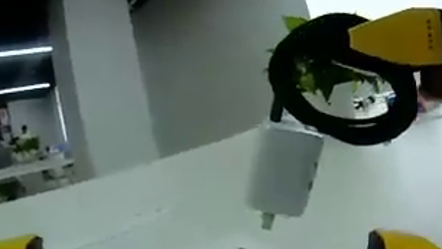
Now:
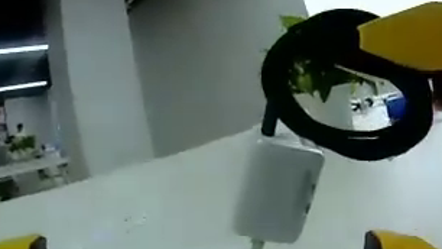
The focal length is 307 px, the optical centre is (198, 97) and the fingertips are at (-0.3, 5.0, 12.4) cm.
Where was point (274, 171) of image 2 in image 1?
[280, 152]
